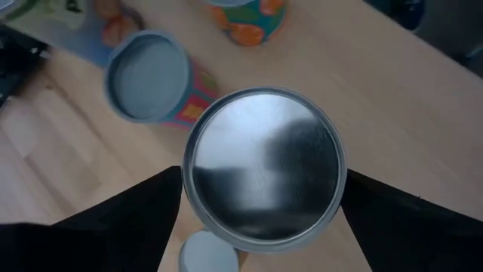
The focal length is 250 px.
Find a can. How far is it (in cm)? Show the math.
Location: (161, 89)
Edge pixels: (123, 118), (186, 53)
Size in pixels = √((186 - 123)² + (118 - 53)²) = 91 px
Physical size ≈ 6.1 cm
Distance from the camera = focal length × physical size / size in pixels = 250 × 6.1 / 91 = 16.8 cm
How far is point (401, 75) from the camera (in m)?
0.18
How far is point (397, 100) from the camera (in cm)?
17.8
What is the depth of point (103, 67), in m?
0.24
